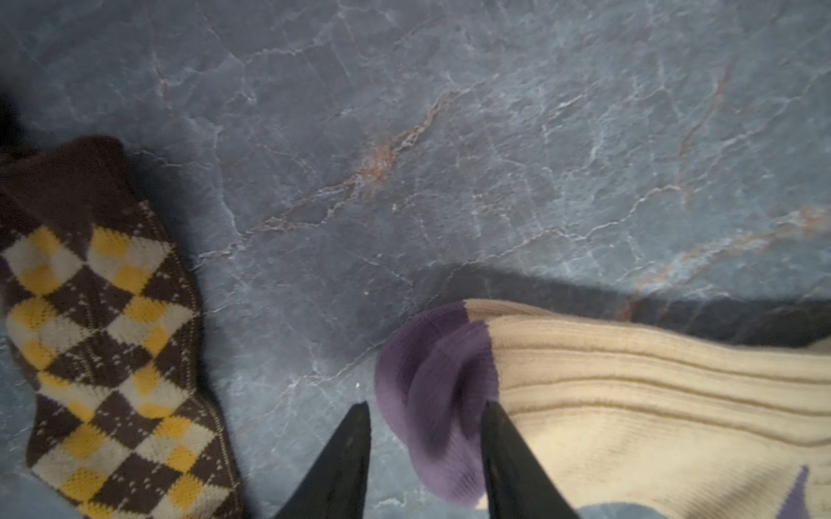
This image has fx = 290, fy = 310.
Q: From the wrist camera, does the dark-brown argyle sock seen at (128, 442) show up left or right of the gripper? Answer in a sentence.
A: The side of the gripper that the dark-brown argyle sock seen at (128, 442) is on is the left.
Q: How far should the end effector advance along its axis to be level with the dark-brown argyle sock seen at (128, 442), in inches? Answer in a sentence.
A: Only counting the approach direction, the dark-brown argyle sock seen at (128, 442) is forward of the fingertip plane by 0.7 in.
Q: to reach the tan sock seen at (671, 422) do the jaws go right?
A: Yes.
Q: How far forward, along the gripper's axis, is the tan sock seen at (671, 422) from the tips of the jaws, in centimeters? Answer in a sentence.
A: The tan sock seen at (671, 422) lies ahead of the gripper tips, along the gripper axis, by 1.1 cm.
